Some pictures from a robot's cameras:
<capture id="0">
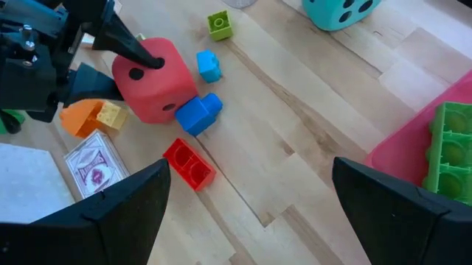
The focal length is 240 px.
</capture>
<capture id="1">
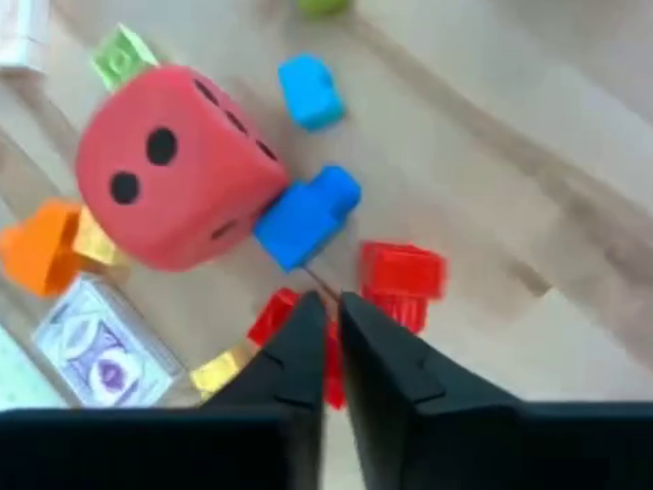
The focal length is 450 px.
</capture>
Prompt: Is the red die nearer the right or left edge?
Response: left

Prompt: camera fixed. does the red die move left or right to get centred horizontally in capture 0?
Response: right

